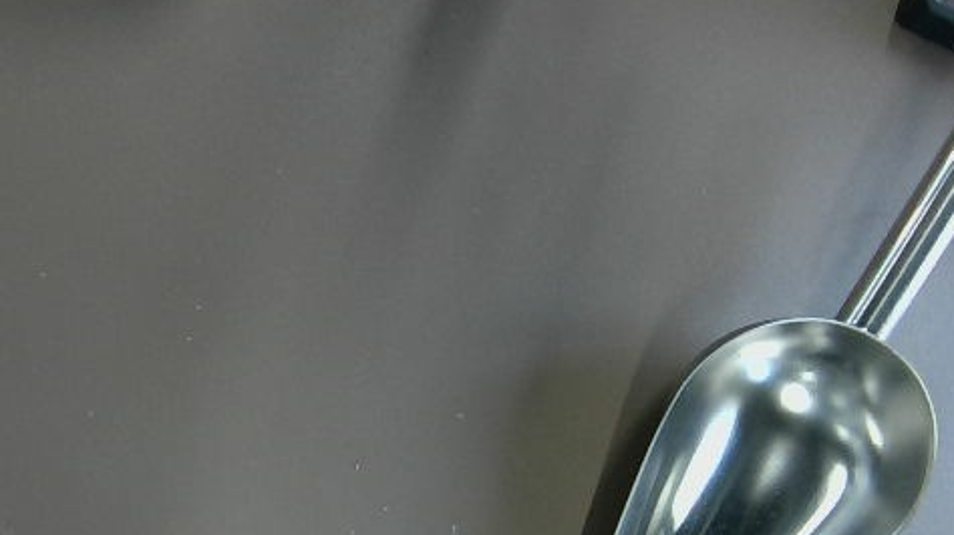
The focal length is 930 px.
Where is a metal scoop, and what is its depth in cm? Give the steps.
Position in the image: (785, 467)
Endpoints: (749, 328), (919, 491)
Size in the image = sqrt((919 - 749)^2 + (491 - 328)^2) = 236 px
Real size: about 8.5 cm
Depth = focal length * real size / size in the image = 930 * 8.5 / 236 = 33.5 cm
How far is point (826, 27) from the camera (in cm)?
37.1
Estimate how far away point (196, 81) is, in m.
0.342
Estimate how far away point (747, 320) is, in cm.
36.7
